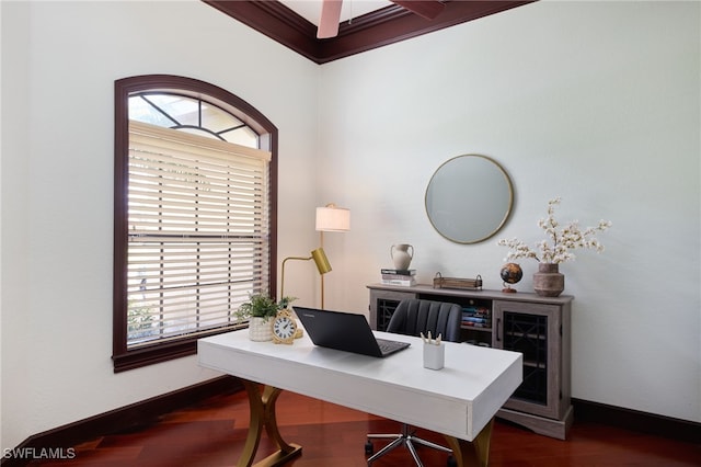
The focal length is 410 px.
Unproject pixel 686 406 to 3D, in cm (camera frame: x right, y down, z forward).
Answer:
(217, 112, 269)

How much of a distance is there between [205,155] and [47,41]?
1.20 m

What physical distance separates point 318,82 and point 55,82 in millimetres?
2542

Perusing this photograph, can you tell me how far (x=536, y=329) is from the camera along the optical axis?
280 cm

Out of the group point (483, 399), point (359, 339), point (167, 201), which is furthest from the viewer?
point (167, 201)

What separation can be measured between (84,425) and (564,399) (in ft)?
10.2

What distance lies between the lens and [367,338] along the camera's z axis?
1745 millimetres

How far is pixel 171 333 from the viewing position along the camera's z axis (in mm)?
3158

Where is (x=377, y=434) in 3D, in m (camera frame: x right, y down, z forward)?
(0.17, 1.28, 2.64)

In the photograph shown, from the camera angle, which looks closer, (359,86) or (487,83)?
(487,83)

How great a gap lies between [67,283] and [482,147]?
313 centimetres

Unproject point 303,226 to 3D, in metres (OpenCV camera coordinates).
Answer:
(-0.48, -0.07, 4.28)

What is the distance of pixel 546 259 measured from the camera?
2.91 meters

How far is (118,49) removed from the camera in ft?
9.10

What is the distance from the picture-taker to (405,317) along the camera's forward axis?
2.58 meters

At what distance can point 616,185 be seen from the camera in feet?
9.53

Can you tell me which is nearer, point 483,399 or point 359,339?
point 483,399

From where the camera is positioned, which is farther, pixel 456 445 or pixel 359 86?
pixel 359 86

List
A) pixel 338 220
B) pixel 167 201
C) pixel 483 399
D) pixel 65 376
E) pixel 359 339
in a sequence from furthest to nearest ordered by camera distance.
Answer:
pixel 338 220, pixel 167 201, pixel 65 376, pixel 359 339, pixel 483 399

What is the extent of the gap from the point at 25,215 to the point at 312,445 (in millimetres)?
2148

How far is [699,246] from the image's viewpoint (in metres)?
2.65

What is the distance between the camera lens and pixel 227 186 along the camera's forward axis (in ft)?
11.6

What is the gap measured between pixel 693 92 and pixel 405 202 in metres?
2.15
